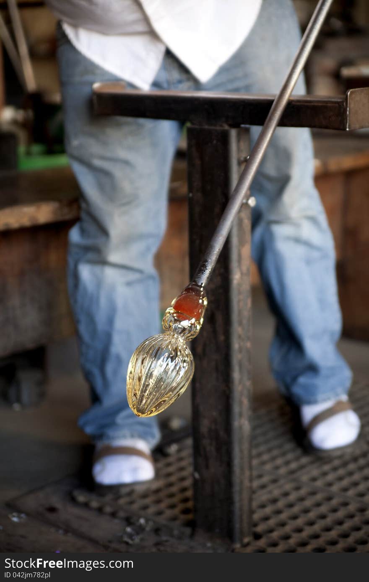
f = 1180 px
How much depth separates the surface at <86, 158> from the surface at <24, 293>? Around 0.38m, I think.
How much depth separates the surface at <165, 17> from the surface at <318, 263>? Around 0.35m, I think.
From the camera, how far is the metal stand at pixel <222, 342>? The camera is 2.11m from the metal stand at pixel <222, 342>.
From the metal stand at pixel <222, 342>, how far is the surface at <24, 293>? Just about 0.76m.
